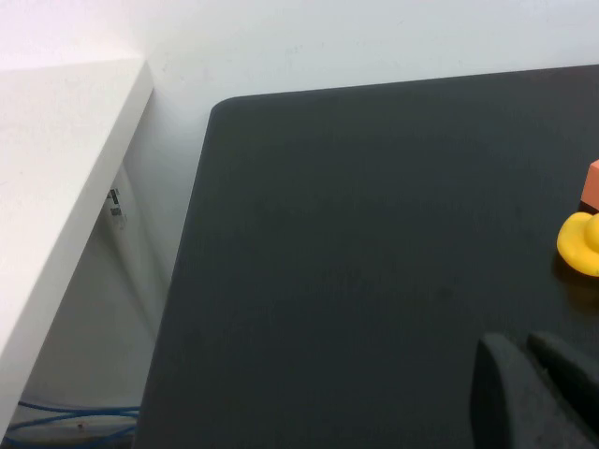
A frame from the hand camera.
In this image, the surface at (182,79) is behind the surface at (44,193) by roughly 0.210 metres.
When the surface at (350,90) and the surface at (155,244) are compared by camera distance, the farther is the surface at (155,244).
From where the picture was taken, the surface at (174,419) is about 0.359 metres away.
